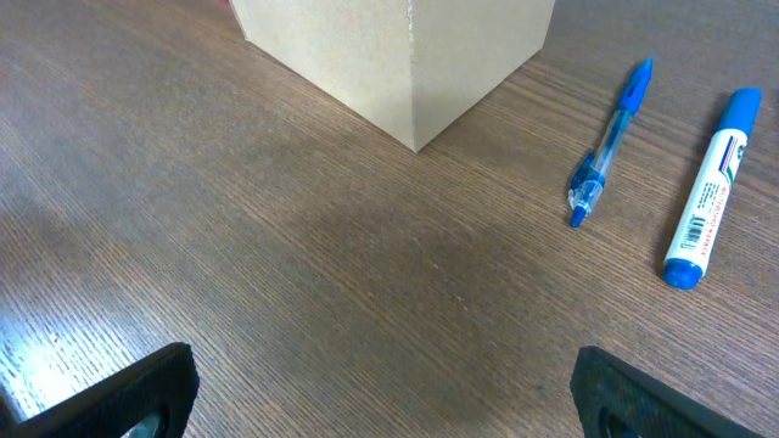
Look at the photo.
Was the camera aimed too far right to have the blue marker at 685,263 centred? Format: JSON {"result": "no"}
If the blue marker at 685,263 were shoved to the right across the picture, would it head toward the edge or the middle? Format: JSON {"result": "the edge"}
